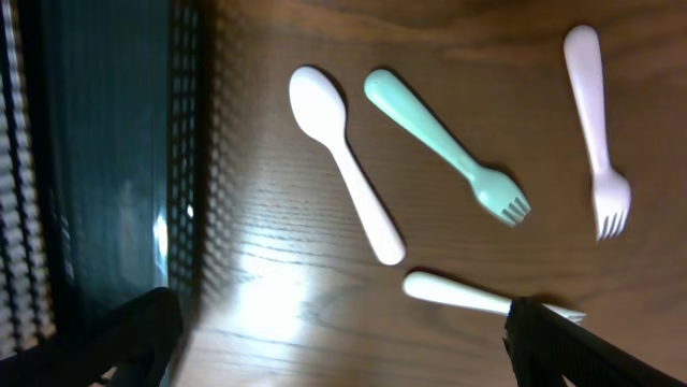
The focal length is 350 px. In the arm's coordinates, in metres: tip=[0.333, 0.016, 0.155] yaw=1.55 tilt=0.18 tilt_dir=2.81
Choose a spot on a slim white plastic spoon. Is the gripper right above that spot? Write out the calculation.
Slim white plastic spoon: pixel (318, 108)
Where the gripper would land: (329, 179)
Error right in the picture: about -0.007 m
Error up in the picture: about 0.052 m
Picture right, in the arm's axes = (cos(yaw), sin(yaw)) = (cos(1.55), sin(1.55)) = (0.021, 1.000)
Picture up, in the arm's axes = (-sin(yaw), cos(yaw)) = (-1.000, 0.021)
Move = error right * picture right + error up * picture up = -0.007 * (0.021, 1.000) + 0.052 * (-1.000, 0.021) = (-0.052, -0.006) m
New position = tip + move = (0.333, 0.016) + (-0.052, -0.006) = (0.281, 0.010) m
Length of the move = sqrt((-0.052)^2 + (-0.006)^2) = 0.052 m
Lined up (within 0.02 m)? 0.052 >= 0.02, so no
